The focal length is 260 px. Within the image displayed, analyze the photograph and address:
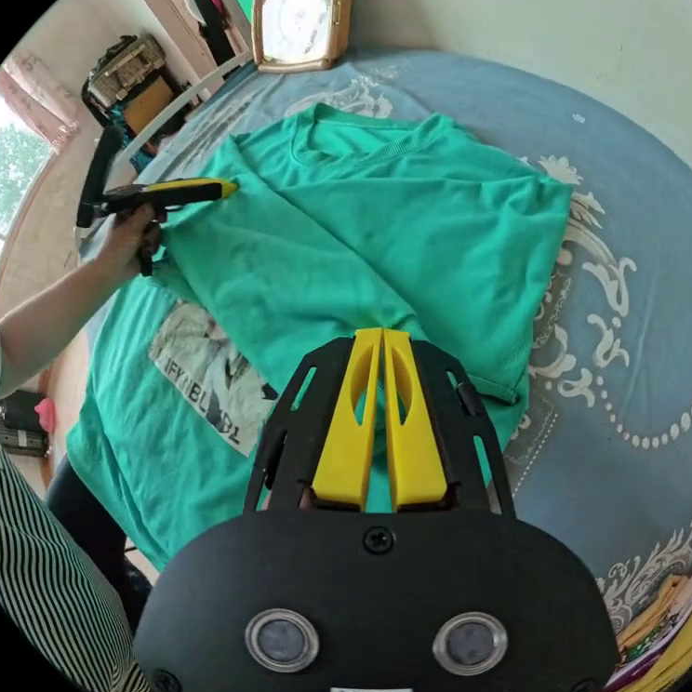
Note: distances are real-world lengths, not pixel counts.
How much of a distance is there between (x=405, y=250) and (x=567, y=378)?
0.22 m

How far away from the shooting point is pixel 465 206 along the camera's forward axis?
0.26m

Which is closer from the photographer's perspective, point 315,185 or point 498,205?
point 498,205

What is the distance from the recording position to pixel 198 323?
34.7 centimetres

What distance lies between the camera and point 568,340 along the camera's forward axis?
0.20 meters

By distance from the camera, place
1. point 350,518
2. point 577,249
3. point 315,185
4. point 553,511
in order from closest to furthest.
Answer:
point 350,518, point 553,511, point 577,249, point 315,185

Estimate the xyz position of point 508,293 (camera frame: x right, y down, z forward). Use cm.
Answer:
(15.7, -5.1, 21.7)

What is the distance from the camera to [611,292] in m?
0.19

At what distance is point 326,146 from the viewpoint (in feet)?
1.20

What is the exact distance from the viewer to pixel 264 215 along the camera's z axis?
32.4cm

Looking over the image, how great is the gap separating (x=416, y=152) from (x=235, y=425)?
421 mm

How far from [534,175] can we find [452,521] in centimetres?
38.4

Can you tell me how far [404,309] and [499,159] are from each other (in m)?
0.26

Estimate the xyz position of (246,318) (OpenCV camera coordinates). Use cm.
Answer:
(-11.6, -3.1, 28.7)

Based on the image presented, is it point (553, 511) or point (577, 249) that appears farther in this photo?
point (577, 249)

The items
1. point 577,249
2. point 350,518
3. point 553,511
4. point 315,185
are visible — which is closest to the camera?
point 350,518

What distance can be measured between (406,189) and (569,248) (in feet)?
0.70

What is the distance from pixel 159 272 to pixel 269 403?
0.33 meters

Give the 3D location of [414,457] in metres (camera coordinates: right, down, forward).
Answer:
(0.018, 0.031, 0.066)

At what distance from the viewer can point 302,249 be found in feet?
0.92

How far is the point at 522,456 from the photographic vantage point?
0.19 meters

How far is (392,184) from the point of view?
0.29 meters

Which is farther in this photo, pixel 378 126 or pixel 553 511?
pixel 378 126
